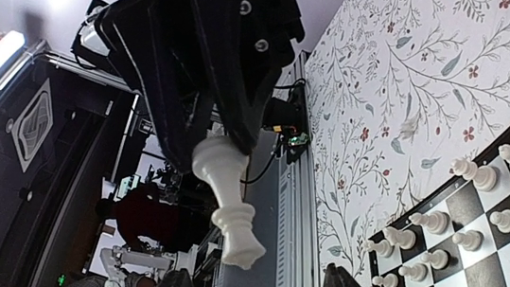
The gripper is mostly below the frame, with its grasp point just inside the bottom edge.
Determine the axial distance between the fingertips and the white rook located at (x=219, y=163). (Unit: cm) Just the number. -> 2.0
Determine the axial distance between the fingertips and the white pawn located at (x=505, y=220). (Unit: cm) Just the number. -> 5.3
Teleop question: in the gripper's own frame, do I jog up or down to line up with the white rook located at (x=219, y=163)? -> up
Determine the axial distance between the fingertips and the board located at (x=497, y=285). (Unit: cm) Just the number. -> 2.7
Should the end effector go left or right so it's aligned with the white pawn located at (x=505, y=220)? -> right
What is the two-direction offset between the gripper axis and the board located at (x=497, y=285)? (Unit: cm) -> 16.3 to the right; 7.9 down
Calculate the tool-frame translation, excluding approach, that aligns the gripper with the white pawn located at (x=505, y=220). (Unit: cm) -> 16.7 to the right; 4.2 down
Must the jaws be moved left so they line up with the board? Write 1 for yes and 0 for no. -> 0
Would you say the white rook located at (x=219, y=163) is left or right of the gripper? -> left
